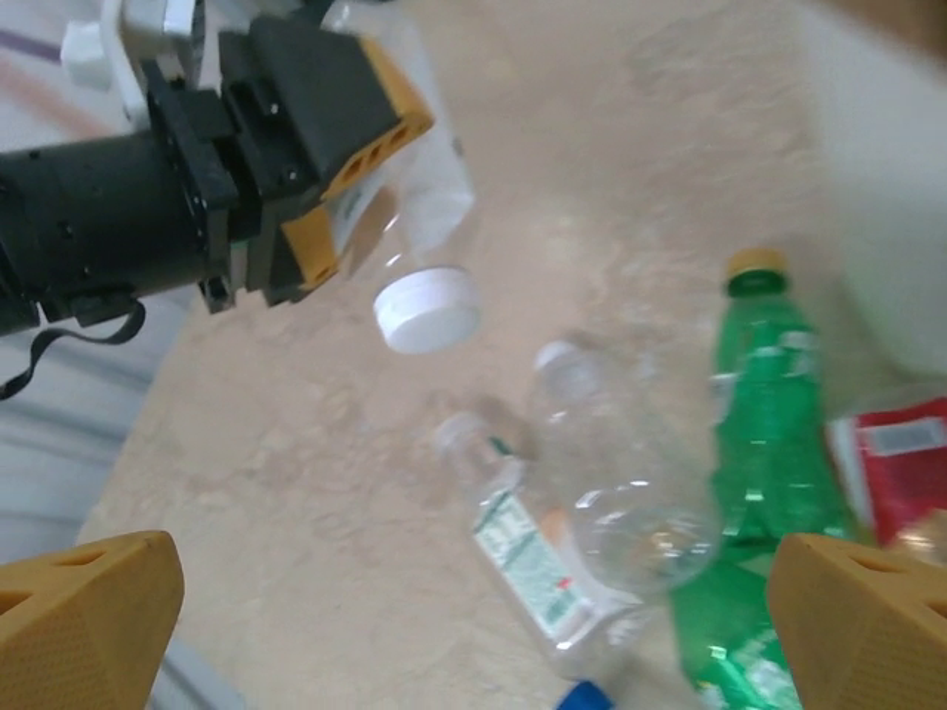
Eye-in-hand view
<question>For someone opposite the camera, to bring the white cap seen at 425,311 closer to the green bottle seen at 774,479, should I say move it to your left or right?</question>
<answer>left</answer>
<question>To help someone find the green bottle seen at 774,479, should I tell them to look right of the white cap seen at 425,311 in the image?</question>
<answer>yes</answer>
